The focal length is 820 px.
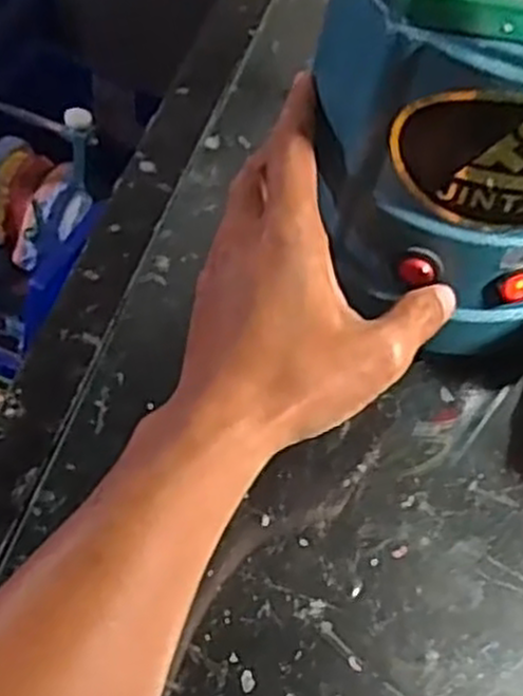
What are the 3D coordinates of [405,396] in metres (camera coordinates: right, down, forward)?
(0.069, 0.025, 0.400)

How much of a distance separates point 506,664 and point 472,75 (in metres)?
0.23

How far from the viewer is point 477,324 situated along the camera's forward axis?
391mm

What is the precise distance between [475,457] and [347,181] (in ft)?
0.45

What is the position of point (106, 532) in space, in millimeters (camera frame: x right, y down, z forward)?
(-53, 63, 272)

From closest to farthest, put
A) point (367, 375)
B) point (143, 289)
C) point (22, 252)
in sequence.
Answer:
1. point (367, 375)
2. point (143, 289)
3. point (22, 252)

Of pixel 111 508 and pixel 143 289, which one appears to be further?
pixel 143 289

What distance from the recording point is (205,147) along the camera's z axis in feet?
1.61

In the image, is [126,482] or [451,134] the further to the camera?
[451,134]

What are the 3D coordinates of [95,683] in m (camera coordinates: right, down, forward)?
(-0.054, 0.108, 0.249)

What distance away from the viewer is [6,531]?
33.7 centimetres

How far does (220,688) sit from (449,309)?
191mm

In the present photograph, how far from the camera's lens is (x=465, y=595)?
0.34 meters

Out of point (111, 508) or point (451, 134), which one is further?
point (451, 134)

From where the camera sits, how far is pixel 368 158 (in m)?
0.36

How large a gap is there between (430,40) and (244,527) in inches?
7.84

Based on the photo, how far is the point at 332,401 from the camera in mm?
325

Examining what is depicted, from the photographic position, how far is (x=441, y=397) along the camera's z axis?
1.332 ft

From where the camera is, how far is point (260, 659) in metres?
0.32

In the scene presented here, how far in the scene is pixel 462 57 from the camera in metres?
0.32

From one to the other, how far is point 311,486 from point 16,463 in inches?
5.21

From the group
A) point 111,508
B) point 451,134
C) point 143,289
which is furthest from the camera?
point 143,289

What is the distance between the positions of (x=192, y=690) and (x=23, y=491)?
0.373ft
